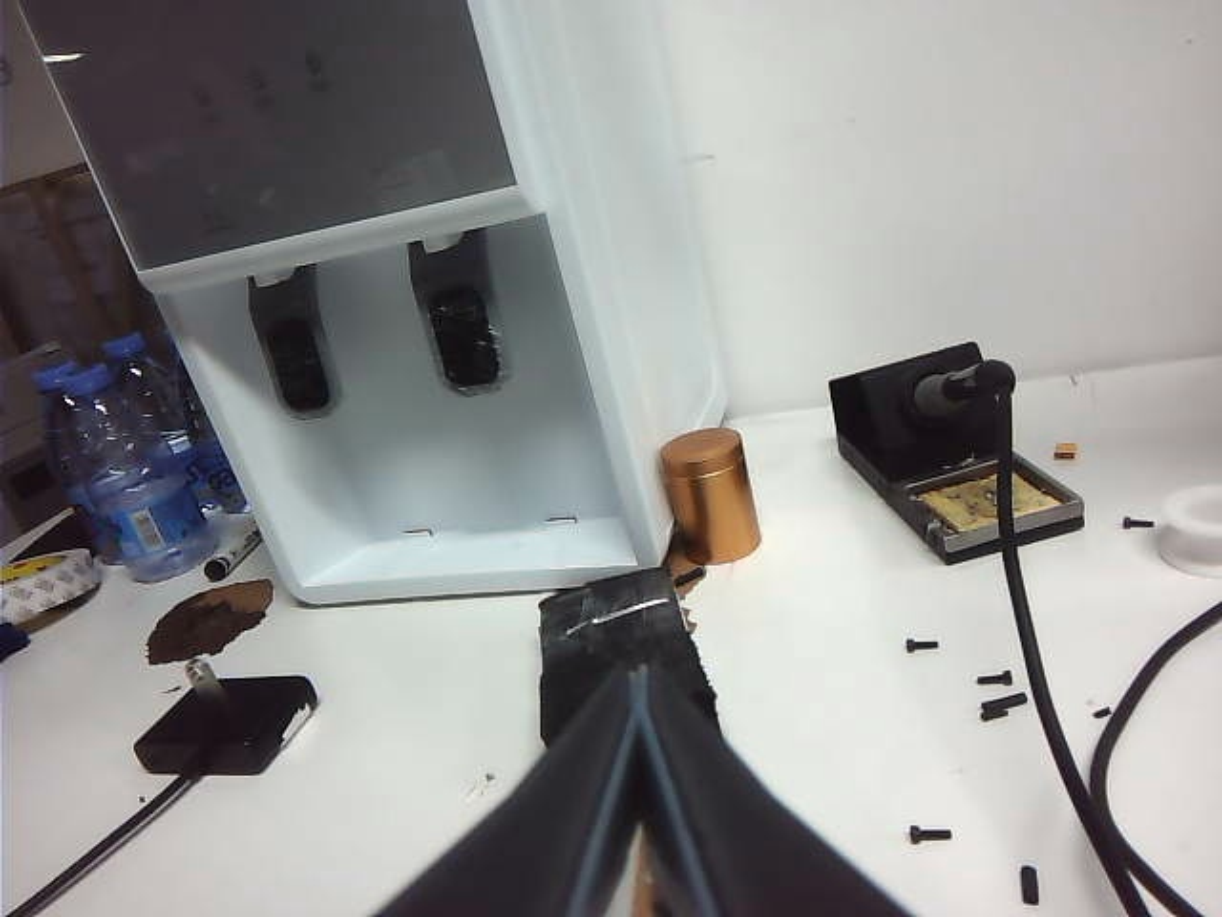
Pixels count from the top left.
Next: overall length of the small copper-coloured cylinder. 7.5 cm
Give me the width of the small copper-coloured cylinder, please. 4.4 cm
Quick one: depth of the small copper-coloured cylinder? 46.1 cm
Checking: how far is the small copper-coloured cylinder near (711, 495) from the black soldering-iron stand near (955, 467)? 14.1 cm
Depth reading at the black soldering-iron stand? 48.6 cm
